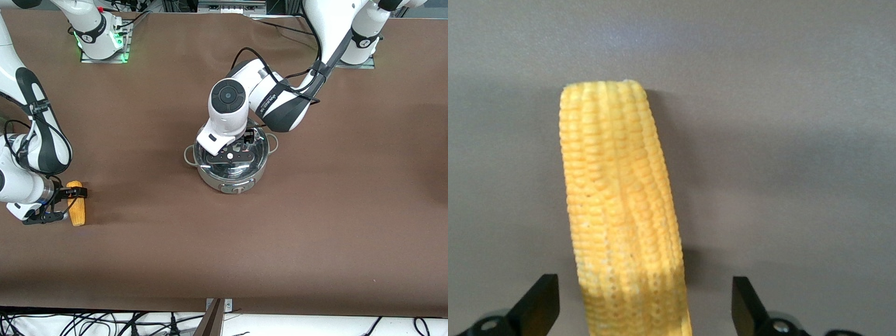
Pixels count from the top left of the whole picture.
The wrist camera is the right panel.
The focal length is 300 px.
point <750, 318> camera depth:
0.114m
the corn at <621, 212> depth estimate:
0.115m
range point <516, 218> to the corn at <621, 212>:
0.086m
more remote of point <584, 27> and point <516, 218>:
point <516, 218>
point <820, 101>-point <599, 313> closer to camera:
point <599, 313>
